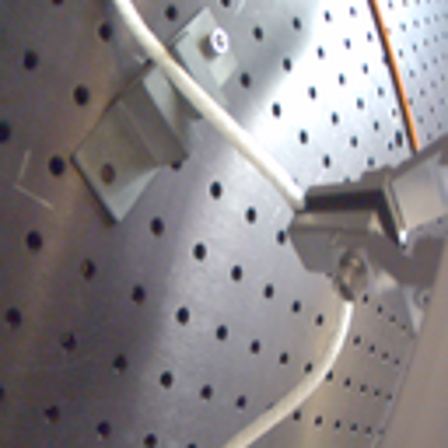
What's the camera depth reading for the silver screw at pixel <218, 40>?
176 millimetres
